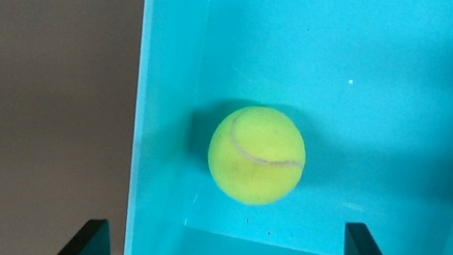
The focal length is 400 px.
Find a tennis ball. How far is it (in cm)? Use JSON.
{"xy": [257, 156], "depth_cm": 24.8}
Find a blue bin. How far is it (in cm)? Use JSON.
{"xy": [156, 147], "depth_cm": 23.4}
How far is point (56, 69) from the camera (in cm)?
30.0
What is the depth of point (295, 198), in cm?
31.9
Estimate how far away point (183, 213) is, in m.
0.325
